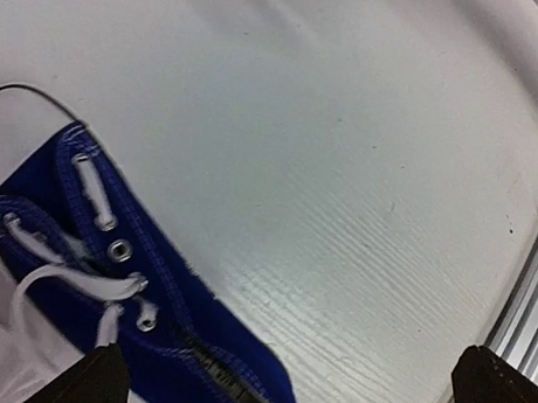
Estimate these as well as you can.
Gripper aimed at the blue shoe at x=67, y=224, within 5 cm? no
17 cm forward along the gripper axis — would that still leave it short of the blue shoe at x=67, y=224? no
